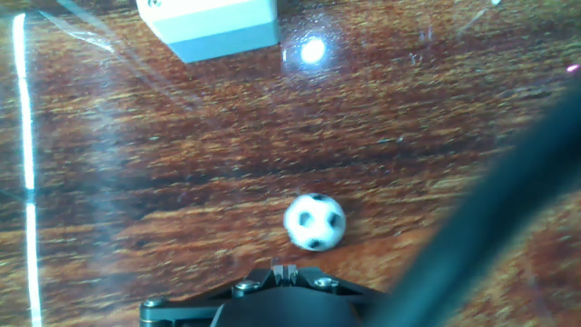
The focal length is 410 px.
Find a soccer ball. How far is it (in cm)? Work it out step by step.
Pixel: (315, 221)
Edge pixels: (284, 222), (345, 222)
Apparent span = 345 - 284 = 61 px
Physical span: about 3.8 cm
Depth = focal length * physical span / apparent span = 410 * 3.8 / 61 = 25.5 cm
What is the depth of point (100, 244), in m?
0.280
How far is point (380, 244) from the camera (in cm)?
27.6
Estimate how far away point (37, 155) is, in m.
0.286
